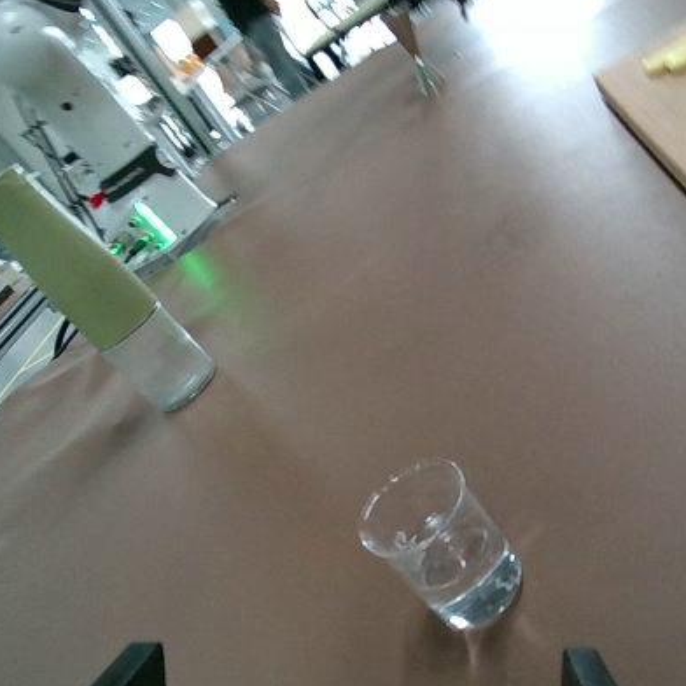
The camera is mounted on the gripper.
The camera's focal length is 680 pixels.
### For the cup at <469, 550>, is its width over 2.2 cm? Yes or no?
yes

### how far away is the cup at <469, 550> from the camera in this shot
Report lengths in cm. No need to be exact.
Close to 27 cm.

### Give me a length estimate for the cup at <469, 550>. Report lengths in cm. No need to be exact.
Around 8 cm, longest side.

